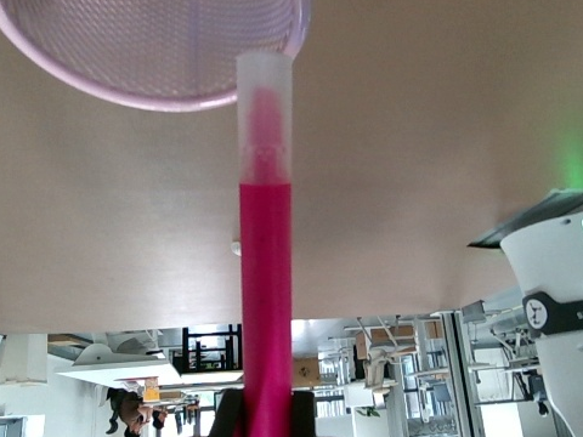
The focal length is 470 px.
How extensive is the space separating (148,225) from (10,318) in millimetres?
597

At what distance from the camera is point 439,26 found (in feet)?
0.906

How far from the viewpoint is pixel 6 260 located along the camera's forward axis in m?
0.605

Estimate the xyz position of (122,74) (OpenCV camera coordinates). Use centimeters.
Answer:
(-5.9, -5.0, 16.9)

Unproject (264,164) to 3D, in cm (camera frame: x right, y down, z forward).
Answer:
(-0.7, -1.5, 13.1)

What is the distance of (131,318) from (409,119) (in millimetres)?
836

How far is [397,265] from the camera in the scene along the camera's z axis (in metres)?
0.748

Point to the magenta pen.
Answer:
(265, 271)

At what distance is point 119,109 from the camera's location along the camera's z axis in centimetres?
33.1

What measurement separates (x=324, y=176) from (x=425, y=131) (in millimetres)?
104

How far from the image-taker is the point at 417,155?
418 millimetres

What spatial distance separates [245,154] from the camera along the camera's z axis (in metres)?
0.132

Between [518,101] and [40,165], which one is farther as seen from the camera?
[40,165]

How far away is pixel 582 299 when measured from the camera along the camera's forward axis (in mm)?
547

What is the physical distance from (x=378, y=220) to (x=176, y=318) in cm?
63.1

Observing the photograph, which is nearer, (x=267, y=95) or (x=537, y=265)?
(x=267, y=95)

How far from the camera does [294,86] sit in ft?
1.055

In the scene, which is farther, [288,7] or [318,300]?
[318,300]
